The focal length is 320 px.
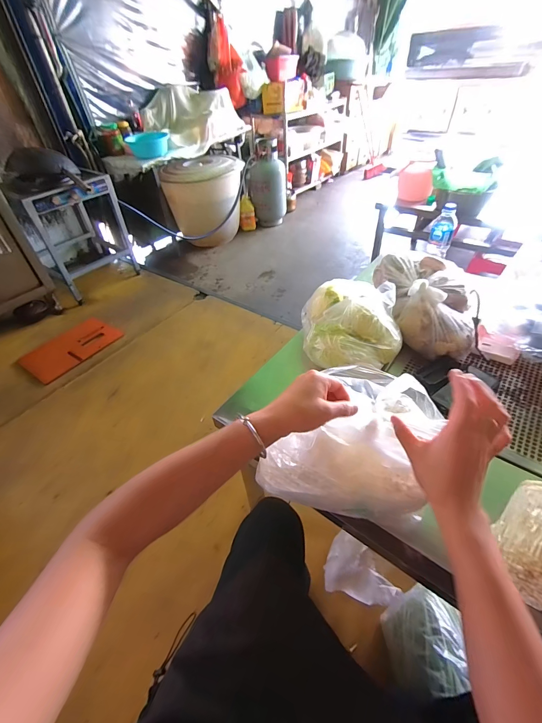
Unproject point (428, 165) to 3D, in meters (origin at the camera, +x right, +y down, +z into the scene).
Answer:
(0.848, -1.055, 1.715)

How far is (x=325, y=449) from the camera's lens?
43.5 cm

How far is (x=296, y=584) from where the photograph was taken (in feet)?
1.825

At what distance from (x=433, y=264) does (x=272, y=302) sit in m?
1.461

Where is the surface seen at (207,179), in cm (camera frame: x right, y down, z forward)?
(-50.2, -143.7, 251.8)

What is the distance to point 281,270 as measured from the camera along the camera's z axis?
249.8 centimetres

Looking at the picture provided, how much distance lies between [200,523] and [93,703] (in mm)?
448

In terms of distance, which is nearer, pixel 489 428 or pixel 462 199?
pixel 489 428

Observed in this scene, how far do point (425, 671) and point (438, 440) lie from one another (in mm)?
663

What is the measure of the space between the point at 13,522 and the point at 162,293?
1400 mm

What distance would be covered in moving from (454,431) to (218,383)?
4.016 ft

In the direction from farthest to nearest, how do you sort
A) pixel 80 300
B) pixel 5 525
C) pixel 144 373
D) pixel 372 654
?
pixel 80 300, pixel 144 373, pixel 5 525, pixel 372 654

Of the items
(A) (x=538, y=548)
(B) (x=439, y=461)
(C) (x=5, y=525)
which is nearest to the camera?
(B) (x=439, y=461)

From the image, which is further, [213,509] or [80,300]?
[80,300]

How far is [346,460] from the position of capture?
1.428ft

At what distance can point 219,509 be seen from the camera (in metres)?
1.082

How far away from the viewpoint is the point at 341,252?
2683 mm

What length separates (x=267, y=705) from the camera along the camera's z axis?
428 mm

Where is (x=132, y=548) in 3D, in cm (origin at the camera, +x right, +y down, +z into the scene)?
(-13.6, 18.4, 31.4)

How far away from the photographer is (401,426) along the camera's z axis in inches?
15.26

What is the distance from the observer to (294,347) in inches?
31.57

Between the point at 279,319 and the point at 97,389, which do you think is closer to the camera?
the point at 97,389

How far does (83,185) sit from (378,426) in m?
2.128
